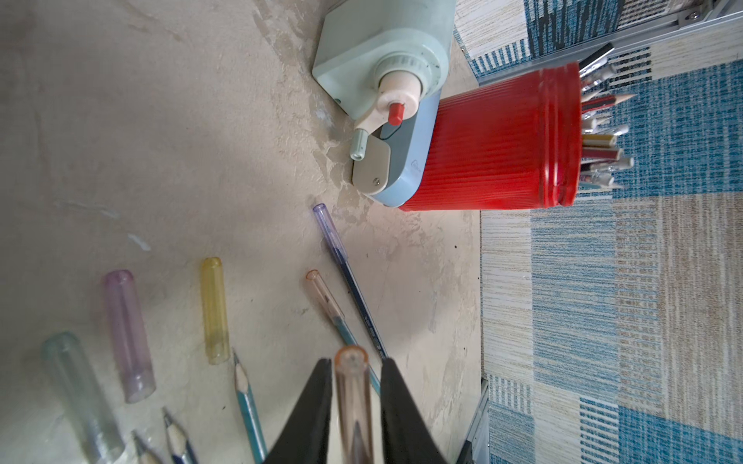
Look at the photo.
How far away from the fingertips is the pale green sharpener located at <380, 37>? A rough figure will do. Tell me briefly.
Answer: Something like 16 centimetres.
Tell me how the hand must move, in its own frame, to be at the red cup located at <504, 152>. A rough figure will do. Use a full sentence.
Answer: Shift 11 centimetres to the right, 5 centimetres up and 14 centimetres forward.
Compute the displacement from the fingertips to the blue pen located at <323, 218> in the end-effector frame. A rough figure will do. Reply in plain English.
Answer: 3 centimetres to the left, 1 centimetre up and 10 centimetres forward, gripper frame.
